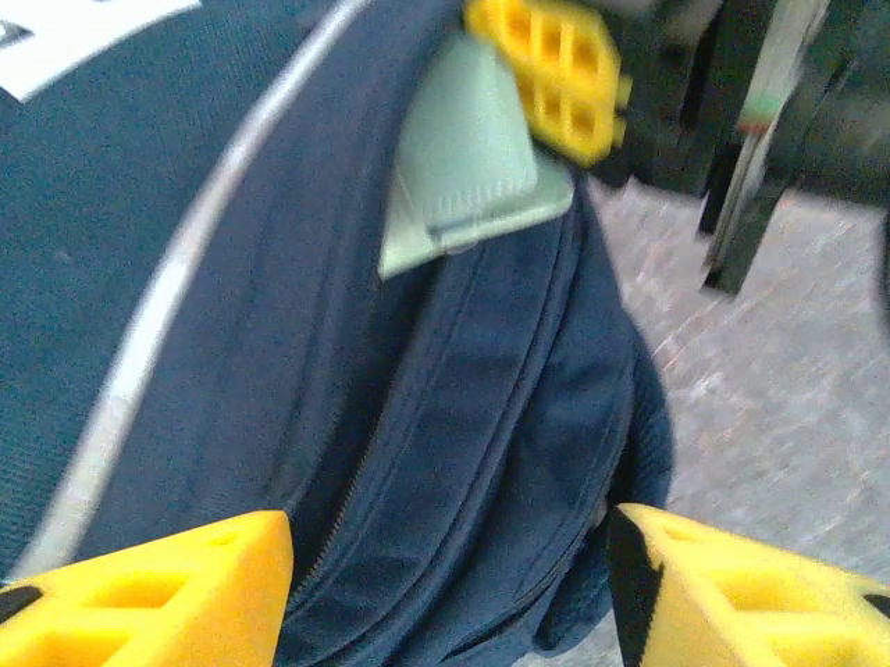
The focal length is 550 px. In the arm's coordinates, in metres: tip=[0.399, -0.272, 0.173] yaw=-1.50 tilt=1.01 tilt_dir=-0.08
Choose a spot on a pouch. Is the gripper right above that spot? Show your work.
Pouch: at (466, 160)
Where the gripper would land: (364, 607)
Error right in the image ~ 0.009 m
Error up in the image ~ 0.104 m
Image right, in the arm's axes = (cos(yaw), sin(yaw)) = (cos(-1.50), sin(-1.50)) = (0.071, -0.997)
Image up, in the arm's axes = (-sin(yaw), cos(yaw)) = (0.997, 0.071)
Move = error right * image right + error up * image up = 0.009 * (0.071, -0.997) + 0.104 * (0.997, 0.071) = (0.104, -0.002) m
New position = tip + move = (0.399, -0.272) + (0.104, -0.002) = (0.503, -0.274) m
Length of the move = sqrt(0.104**2 + (-0.002)**2) = 0.104 m
Lined up (within 0.02 m)? 0.104 >= 0.02, so no
